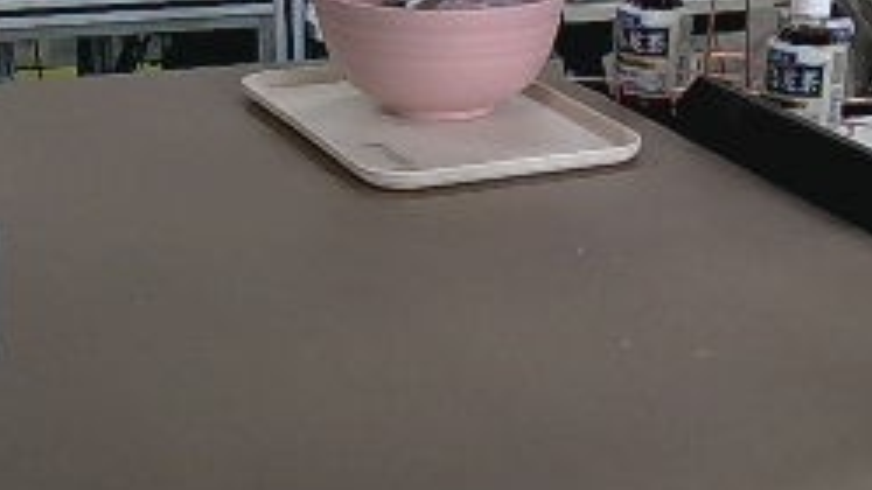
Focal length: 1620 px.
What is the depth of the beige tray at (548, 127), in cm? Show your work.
True size: about 25.7 cm
Edge pixels: (289, 123), (638, 146)
Size in pixels = sqrt((638 - 289)^2 + (146 - 123)^2) = 350 px
Distance from the camera = focal length * true size / size in pixels = 1620 * 25.7 / 350 = 119.0 cm
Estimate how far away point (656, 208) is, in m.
1.081
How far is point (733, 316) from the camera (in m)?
0.905
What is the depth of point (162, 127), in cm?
120.4
